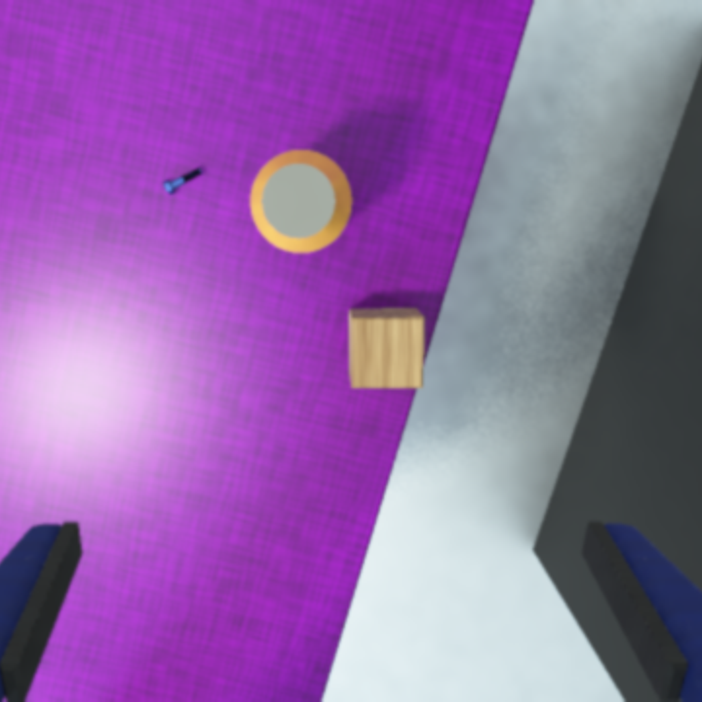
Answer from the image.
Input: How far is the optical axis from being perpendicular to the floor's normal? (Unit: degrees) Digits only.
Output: 79
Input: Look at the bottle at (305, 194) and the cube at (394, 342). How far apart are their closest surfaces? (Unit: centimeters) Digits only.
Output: 4.4
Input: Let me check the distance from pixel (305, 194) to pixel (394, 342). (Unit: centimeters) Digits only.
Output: 13.3
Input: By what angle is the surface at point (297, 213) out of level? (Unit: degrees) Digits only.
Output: 0
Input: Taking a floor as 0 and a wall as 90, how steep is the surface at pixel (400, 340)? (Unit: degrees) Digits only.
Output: 0
